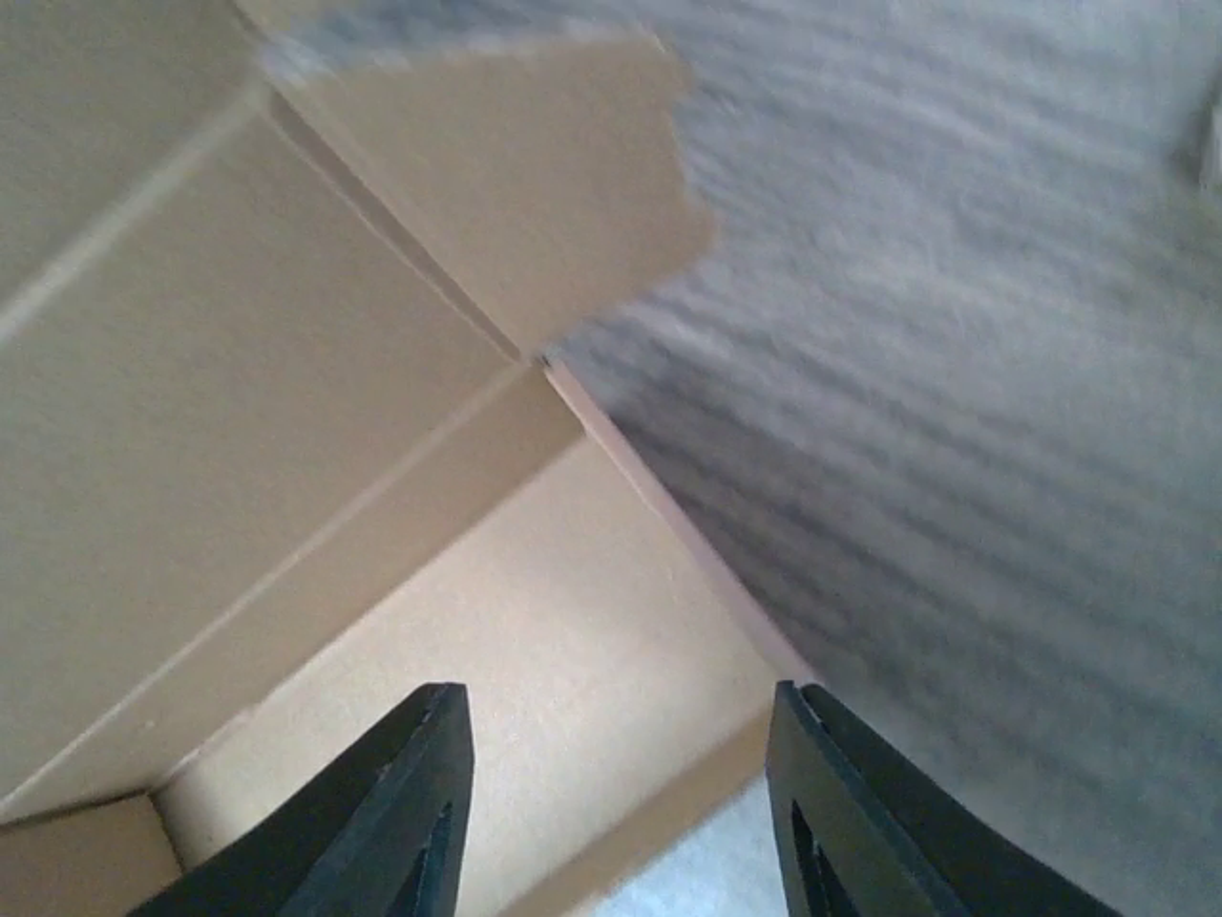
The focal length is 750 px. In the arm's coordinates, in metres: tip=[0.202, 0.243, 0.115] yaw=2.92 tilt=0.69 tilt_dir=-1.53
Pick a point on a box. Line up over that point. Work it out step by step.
Box: pixel (302, 491)
Going straight down, the gripper lands at: (702, 677)
Gap right in the picture ≈ -0.075 m
Gap up in the picture ≈ 0.040 m
Picture right, in the arm's axes = (cos(yaw), sin(yaw)) = (cos(2.92), sin(2.92)) = (-0.976, 0.220)
Picture up, in the arm's axes = (-sin(yaw), cos(yaw)) = (-0.220, -0.976)
Move = gap right * picture right + gap up * picture up = -0.075 * (-0.976, 0.220) + 0.040 * (-0.220, -0.976) = (0.064, -0.056) m
Target = tip + move = (0.202, 0.243) + (0.064, -0.056) = (0.266, 0.187) m
Distance to move = sqrt(0.064^2 + (-0.056)^2) = 0.085 m
Lined up before the move (within 0.02 m)? 0.085 >= 0.02, so no
